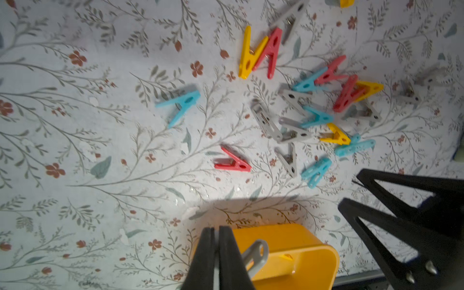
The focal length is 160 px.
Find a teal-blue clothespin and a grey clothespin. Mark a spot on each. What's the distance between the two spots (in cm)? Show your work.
Teal-blue clothespin: pixel (313, 174), depth: about 28.0 cm
Grey clothespin: pixel (268, 126), depth: about 22.9 cm
Offset in the image plane: about 11.9 cm
Depth offset = 28.0 - 22.9 = 5.1 cm
Distance = sqrt(offset in the image plane^2 + depth offset^2) = sqrt(11.9^2 + 5.1^2) = 12.9 cm
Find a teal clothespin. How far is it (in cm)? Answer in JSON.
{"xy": [307, 86], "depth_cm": 23.8}
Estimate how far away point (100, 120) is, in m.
0.190
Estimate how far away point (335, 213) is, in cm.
33.2
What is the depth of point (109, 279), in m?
0.247
